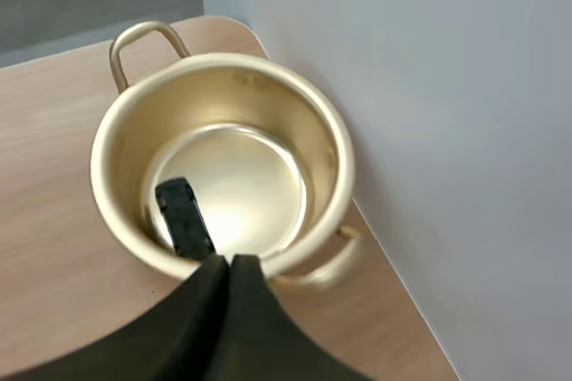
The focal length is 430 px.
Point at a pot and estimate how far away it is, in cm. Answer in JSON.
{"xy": [230, 122], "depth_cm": 34.9}
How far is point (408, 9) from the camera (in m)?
0.205
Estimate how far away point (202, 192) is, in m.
0.328
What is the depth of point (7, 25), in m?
1.295
